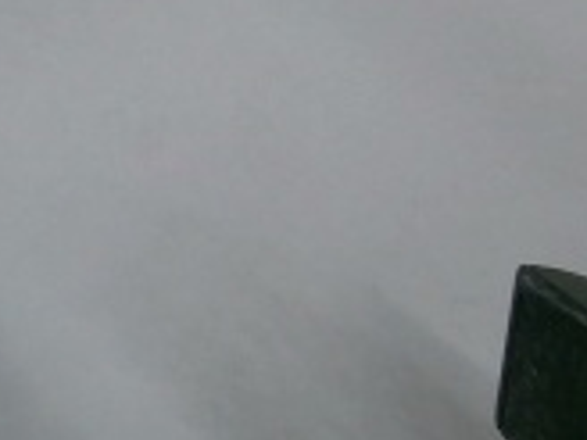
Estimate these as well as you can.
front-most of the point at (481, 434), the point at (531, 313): point at (531, 313)
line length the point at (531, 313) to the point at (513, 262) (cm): 4.0
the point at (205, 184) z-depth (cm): 14.1
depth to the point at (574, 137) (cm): 14.1
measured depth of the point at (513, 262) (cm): 13.3
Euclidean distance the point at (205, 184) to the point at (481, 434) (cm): 6.2
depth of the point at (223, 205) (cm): 13.9
